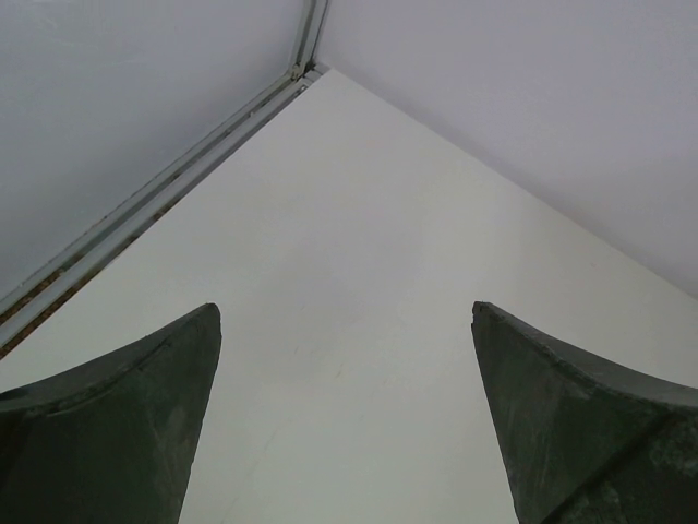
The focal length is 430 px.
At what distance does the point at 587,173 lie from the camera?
633 mm

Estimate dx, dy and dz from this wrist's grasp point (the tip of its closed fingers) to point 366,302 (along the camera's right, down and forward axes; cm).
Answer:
(1.9, 2.7, 33.0)

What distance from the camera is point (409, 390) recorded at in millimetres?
441

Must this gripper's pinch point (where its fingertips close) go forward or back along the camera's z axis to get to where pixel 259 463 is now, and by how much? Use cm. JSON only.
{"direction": "forward", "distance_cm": 21.4}

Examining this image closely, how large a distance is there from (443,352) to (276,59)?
489 mm

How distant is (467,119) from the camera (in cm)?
66.0

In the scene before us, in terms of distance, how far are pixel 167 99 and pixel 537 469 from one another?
492 millimetres

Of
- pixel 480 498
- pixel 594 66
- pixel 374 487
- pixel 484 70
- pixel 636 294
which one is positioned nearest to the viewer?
pixel 374 487

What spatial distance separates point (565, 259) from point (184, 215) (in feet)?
1.732

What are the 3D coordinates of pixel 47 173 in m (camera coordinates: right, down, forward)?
(-0.268, -0.079, 0.369)

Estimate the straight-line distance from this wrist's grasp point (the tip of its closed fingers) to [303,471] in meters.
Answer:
0.279

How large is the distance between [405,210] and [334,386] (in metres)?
0.264

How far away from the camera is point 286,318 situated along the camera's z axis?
17.31 inches

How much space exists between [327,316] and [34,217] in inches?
11.44

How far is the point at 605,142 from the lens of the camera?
593 mm

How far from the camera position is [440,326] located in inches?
19.46

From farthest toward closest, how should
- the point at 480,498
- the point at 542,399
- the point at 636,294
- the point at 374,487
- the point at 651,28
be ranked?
the point at 636,294, the point at 651,28, the point at 480,498, the point at 374,487, the point at 542,399

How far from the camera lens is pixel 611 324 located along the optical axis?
586 mm

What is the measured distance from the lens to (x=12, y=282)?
0.391 metres

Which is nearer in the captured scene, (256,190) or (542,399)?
(542,399)

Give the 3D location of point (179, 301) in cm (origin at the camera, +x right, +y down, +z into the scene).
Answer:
(-16.9, 3.8, 41.3)

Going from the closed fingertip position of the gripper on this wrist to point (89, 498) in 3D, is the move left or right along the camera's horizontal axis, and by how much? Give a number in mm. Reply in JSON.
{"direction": "left", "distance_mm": 45}

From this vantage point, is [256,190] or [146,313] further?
[256,190]

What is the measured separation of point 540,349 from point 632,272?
0.689 metres

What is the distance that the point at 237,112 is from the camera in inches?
23.83

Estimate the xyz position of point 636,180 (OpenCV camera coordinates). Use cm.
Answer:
(41.2, -11.9, 60.9)

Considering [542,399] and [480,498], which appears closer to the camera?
[542,399]
